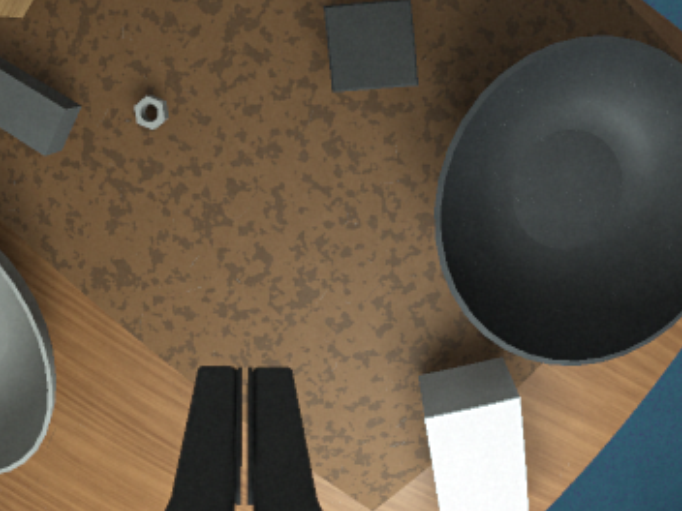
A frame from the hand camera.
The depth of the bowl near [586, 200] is 32.4 cm.
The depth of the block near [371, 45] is 26.7 cm.
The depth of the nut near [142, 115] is 31.4 cm.
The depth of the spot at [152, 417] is 38.1 cm.
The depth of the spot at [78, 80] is 31.4 cm.
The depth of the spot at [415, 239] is 33.7 cm.
